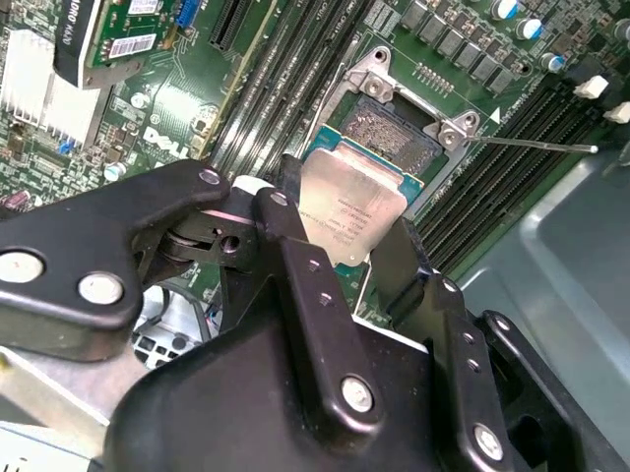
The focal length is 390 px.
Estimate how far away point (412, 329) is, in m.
0.111
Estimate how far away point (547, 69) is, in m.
0.179
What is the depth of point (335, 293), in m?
0.081
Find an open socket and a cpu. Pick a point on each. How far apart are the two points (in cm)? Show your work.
Open socket: at (394, 133), depth ≈ 20.0 cm
Cpu: at (353, 202), depth ≈ 14.6 cm
Gap in the image plane ≈ 4.8 cm
Depth gap = 20.0 − 14.6 = 5.4 cm
Total distance = √(gap in the image plane² + depth gap²) = √(4.8² + 5.4²) = 7.2 cm
